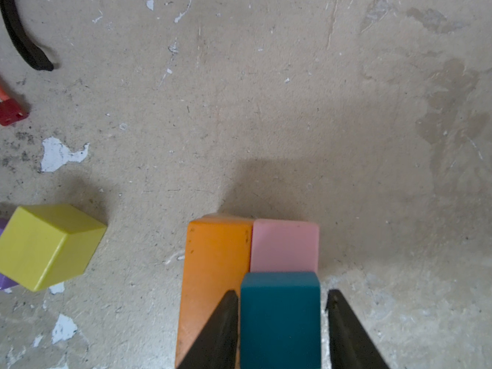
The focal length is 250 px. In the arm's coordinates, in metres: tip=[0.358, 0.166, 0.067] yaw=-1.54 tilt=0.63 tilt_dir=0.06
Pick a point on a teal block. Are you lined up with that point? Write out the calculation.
Teal block: at (281, 328)
Where the gripper would land if lowered straight down: (279, 306)
Gap right in the image ≈ 0.001 m
Gap up in the image ≈ -0.006 m
Image right, in the arm's axes = (cos(yaw), sin(yaw)) = (cos(-1.54), sin(-1.54)) = (0.031, -1.000)
Image up, in the arm's axes = (-sin(yaw), cos(yaw)) = (1.000, 0.031)
Move = gap right × image right + gap up × image up = 0.001 × (0.031, -1.000) + (-0.006) × (1.000, 0.031) = (-0.006, -0.001) m
Goal = tip + move = (0.358, 0.166) + (-0.006, -0.001) = (0.352, 0.165) m
Length of the move = √((-0.006)² + (-0.001)²) = 0.006 m
Lined up (within 0.02 m)? 0.006 < 0.02, so yes
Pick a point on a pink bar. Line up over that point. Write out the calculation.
Pink bar: at (286, 241)
Where the gripper would land if lowered straight down: (279, 306)
Gap right in the image ≈ 0.003 m
Gap up in the image ≈ 0.021 m
Image right, in the arm's axes = (cos(yaw), sin(yaw)) = (cos(-1.54), sin(-1.54)) = (0.031, -1.000)
Image up, in the arm's axes = (-sin(yaw), cos(yaw)) = (1.000, 0.031)
Move = gap right × image right + gap up × image up = 0.003 × (0.031, -1.000) + 0.021 × (1.000, 0.031) = (0.021, -0.002) m
Goal = tip + move = (0.358, 0.166) + (0.021, -0.002) = (0.379, 0.164) m
Length of the move = √(0.021² + (-0.002)²) = 0.021 m
Lined up already (within 0.02 m)? 0.021 ≥ 0.02, so no
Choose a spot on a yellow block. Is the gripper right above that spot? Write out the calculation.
Yellow block: at (48, 242)
Where the gripper would land if lowered straight down: (279, 306)
Gap right in the image ≈ -0.114 m
Gap up in the image ≈ 0.020 m
Image right, in the arm's axes = (cos(yaw), sin(yaw)) = (cos(-1.54), sin(-1.54)) = (0.031, -1.000)
Image up, in the arm's axes = (-sin(yaw), cos(yaw)) = (1.000, 0.031)
Move = gap right × image right + gap up × image up = -0.114 × (0.031, -1.000) + 0.020 × (1.000, 0.031) = (0.016, 0.115) m
Goal = tip + move = (0.358, 0.166) + (0.016, 0.115) = (0.374, 0.281) m
Length of the move = √(0.016² + 0.115²) = 0.116 m
Lined up (within 0.02 m)? 0.116 ≥ 0.02, so no
